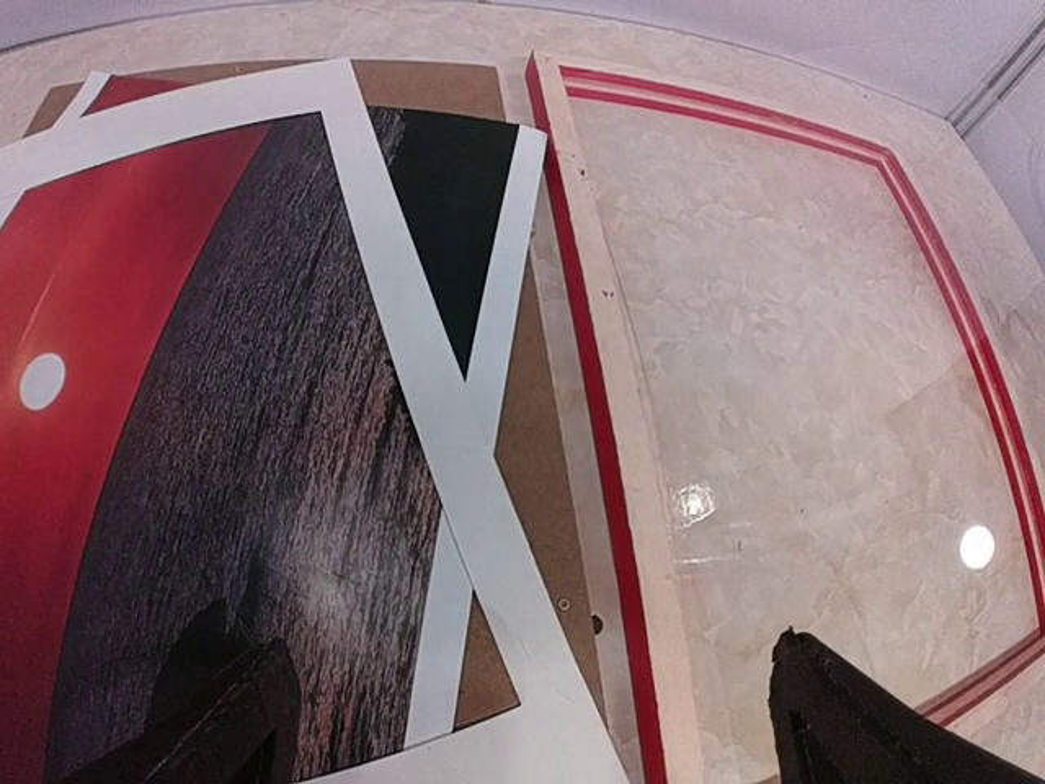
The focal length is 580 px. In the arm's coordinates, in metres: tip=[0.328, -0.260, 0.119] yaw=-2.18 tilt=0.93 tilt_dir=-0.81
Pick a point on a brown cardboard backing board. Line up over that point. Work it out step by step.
Brown cardboard backing board: at (531, 461)
Going straight down, the gripper lands at: (454, 666)
Gap right in the picture ~ 0.030 m
Gap up in the picture ~ 0.079 m
Picture right, in the arm's axes = (cos(yaw), sin(yaw)) = (cos(-2.18), sin(-2.18)) = (-0.572, -0.820)
Picture up, in the arm's axes = (-sin(yaw), cos(yaw)) = (0.820, -0.572)
Move = gap right * picture right + gap up * picture up = 0.030 * (-0.572, -0.820) + 0.079 * (0.820, -0.572) = (0.048, -0.070) m
Goal = tip + move = (0.328, -0.260) + (0.048, -0.070) = (0.376, -0.330) m
Length of the move = sqrt(0.048**2 + (-0.070)**2) = 0.085 m
Lined up before the move (within 0.02 m)? 0.085 >= 0.02, so no
